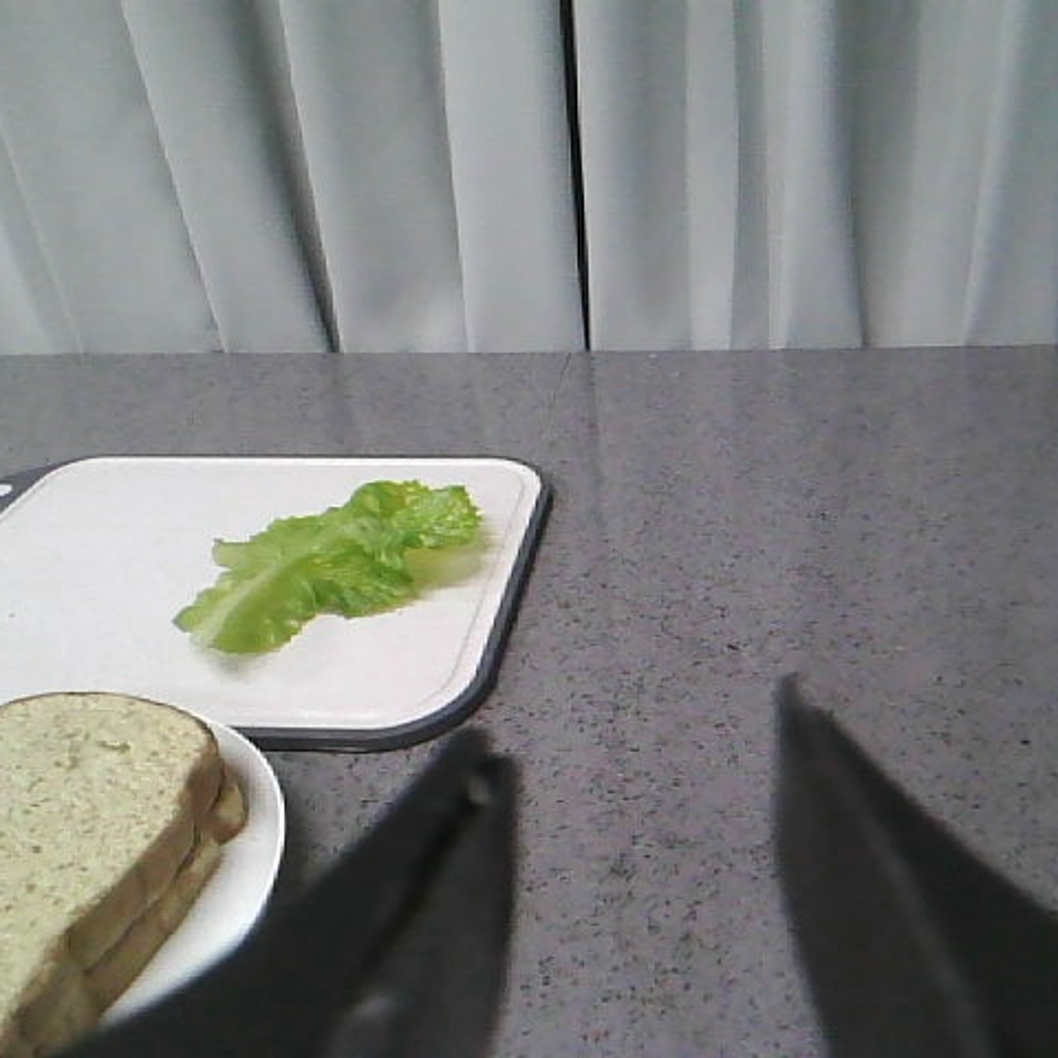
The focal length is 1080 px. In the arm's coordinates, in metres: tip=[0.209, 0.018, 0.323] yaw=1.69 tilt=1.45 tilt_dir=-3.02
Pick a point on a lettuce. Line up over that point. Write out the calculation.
Lettuce: at (329, 563)
Where the gripper would land: below the picture
Gap right in the picture ~ -0.161 m
Gap up in the picture ~ 0.367 m
Picture right, in the arm's axes = (cos(yaw), sin(yaw)) = (cos(1.69), sin(1.69)) = (-0.119, 0.993)
Picture up, in the arm's axes = (-sin(yaw), cos(yaw)) = (-0.993, -0.119)
Move = gap right * picture right + gap up * picture up = -0.161 * (-0.119, 0.993) + 0.367 * (-0.993, -0.119) = (-0.345, -0.204) m
Target = tip + move = (0.209, 0.018) + (-0.345, -0.204) = (-0.136, -0.186) m
Length of the move = sqrt((-0.345)**2 + (-0.204)**2) = 0.401 m
Lined up already (within 0.02 m)? 0.401 >= 0.02, so no
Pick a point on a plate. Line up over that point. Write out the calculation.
Plate: at (241, 871)
Where the gripper would land: below the picture
Gap right in the picture ~ -0.150 m
Gap up in the picture ~ 0.184 m
Picture right, in the arm's axes = (cos(yaw), sin(yaw)) = (cos(1.69), sin(1.69)) = (-0.119, 0.993)
Picture up, in the arm's axes = (-sin(yaw), cos(yaw)) = (-0.993, -0.119)
Move = gap right * picture right + gap up * picture up = -0.150 * (-0.119, 0.993) + 0.184 * (-0.993, -0.119) = (-0.165, -0.171) m
Target = tip + move = (0.209, 0.018) + (-0.165, -0.171) = (0.044, -0.153) m
Length of the move = sqrt((-0.165)**2 + (-0.171)**2) = 0.238 m
Lined up already (within 0.02 m)? 0.238 >= 0.02, so no
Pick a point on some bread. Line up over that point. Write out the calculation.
Bread: at (42, 827)
Where the gripper would land: below the picture
Gap right in the picture ~ -0.189 m
Gap up in the picture ~ 0.158 m
Picture right, in the arm's axes = (cos(yaw), sin(yaw)) = (cos(1.69), sin(1.69)) = (-0.119, 0.993)
Picture up, in the arm's axes = (-sin(yaw), cos(yaw)) = (-0.993, -0.119)
Move = gap right * picture right + gap up * picture up = -0.189 * (-0.119, 0.993) + 0.158 * (-0.993, -0.119) = (-0.134, -0.206) m
Target = tip + move = (0.209, 0.018) + (-0.134, -0.206) = (0.075, -0.188) m
Length of the move = sqrt((-0.134)**2 + (-0.206)**2) = 0.246 m
Lined up already (within 0.02 m)? 0.246 >= 0.02, so no
